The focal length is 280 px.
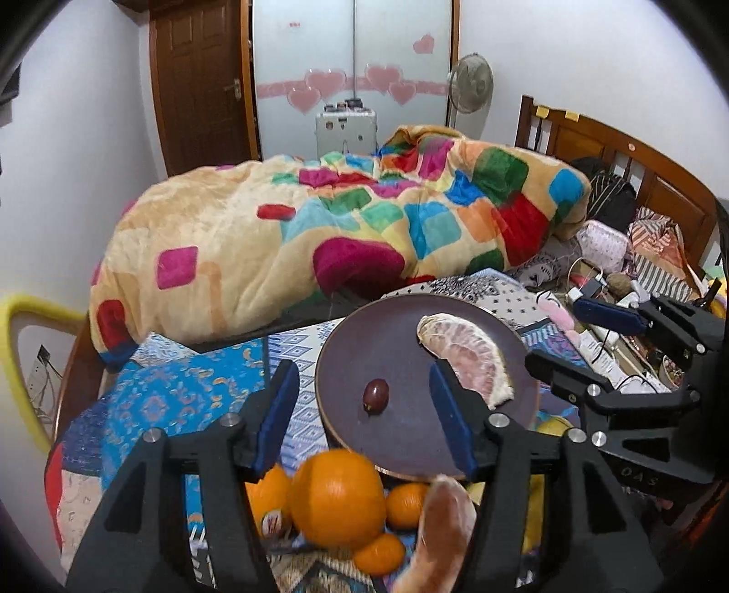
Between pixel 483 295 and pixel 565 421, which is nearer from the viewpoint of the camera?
pixel 565 421

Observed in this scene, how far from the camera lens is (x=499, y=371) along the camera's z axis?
213 millimetres

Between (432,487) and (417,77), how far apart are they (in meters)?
2.250

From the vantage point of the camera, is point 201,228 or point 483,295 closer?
point 483,295

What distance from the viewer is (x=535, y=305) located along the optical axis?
11.95 inches

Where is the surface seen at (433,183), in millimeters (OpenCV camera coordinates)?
(201, -327, 767)

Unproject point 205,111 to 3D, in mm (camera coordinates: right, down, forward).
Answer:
(-1371, -1555, 1725)

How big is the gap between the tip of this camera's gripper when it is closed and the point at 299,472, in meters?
0.075

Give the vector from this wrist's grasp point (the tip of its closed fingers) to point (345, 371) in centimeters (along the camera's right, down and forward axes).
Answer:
(-1.7, 3.3, 10.6)

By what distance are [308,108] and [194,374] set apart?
74.93 inches

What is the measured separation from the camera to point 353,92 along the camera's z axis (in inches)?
61.73

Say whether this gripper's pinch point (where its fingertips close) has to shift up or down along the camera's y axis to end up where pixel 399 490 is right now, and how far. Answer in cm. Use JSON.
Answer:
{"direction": "down", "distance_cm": 8.9}

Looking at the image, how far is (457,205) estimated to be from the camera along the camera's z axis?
23.15 inches

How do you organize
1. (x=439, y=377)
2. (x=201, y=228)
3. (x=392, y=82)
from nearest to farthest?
(x=439, y=377), (x=201, y=228), (x=392, y=82)

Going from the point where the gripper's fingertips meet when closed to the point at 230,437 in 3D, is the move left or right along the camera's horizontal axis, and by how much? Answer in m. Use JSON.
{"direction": "left", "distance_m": 0.038}

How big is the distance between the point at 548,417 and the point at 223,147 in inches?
105.33

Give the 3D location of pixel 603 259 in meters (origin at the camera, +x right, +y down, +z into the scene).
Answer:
(0.766, -0.112, 0.655)

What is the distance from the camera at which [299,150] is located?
1.742m

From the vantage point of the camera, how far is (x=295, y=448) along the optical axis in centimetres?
19.3

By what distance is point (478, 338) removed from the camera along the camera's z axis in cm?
23.6

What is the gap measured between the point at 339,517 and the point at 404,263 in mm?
412

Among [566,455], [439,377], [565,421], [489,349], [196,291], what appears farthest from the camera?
[196,291]

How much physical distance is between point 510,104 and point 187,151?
8.404 feet

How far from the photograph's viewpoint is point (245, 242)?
1.519ft

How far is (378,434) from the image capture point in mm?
196

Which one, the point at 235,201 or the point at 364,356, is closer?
the point at 364,356

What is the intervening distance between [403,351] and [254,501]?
18.4 centimetres
